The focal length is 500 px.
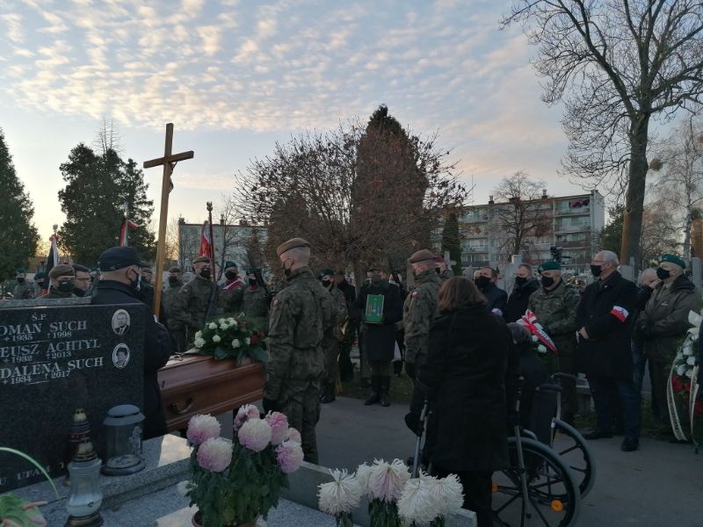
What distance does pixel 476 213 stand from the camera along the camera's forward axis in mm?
23562

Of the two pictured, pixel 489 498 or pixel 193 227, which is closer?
pixel 489 498

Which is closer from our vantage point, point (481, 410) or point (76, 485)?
point (76, 485)

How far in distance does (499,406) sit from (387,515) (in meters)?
1.57

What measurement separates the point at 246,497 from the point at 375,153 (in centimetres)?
1046

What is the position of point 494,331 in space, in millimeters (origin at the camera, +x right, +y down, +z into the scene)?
(867, 413, 3064)

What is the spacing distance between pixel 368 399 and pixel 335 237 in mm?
4123

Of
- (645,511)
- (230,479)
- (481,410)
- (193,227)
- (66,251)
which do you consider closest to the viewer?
(230,479)

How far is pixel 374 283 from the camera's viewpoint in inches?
312

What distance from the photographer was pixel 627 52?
48.2ft

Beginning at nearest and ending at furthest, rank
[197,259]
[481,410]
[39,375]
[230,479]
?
[230,479] → [39,375] → [481,410] → [197,259]

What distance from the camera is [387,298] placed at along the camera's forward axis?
7.82 metres

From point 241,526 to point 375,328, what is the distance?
5.65m

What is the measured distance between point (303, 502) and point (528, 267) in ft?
19.0

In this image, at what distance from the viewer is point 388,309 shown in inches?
306

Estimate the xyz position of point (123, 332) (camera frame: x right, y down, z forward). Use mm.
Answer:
(-1315, 398, 2910)

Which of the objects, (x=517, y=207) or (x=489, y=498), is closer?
(x=489, y=498)

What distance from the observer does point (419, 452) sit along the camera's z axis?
3.67 m

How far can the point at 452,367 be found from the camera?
121 inches

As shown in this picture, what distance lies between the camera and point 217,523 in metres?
1.99

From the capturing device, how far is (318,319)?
440 cm

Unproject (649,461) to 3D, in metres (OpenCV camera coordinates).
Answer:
(2.98, 1.98, 5.04)

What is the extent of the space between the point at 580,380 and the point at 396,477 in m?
6.24
